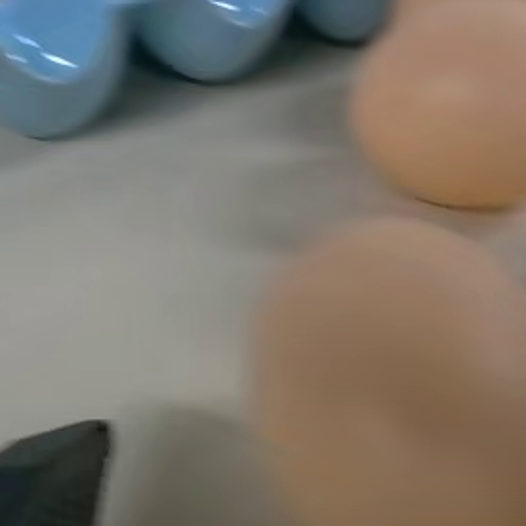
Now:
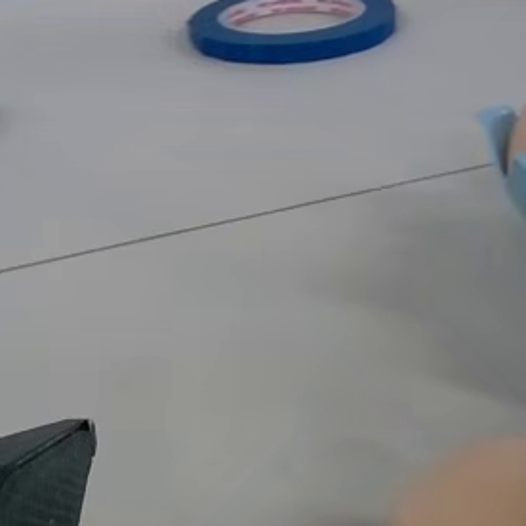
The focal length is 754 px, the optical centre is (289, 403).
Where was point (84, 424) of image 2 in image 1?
on the gripper
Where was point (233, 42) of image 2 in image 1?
out of view
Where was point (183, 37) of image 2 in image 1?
out of view
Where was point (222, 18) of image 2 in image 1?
out of view
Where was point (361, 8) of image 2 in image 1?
out of view
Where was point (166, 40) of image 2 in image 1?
out of view
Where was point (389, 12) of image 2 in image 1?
out of view
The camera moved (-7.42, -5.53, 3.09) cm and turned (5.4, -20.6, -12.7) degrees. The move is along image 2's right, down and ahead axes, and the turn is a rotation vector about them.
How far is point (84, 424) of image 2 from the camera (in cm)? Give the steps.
In image 1: it moves with the camera, so can't triangulate
Estimated depth ≈ 10.3 cm
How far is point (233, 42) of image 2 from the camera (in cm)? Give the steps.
In image 1: out of view, so can't triangulate
Estimated depth ≈ 42.0 cm
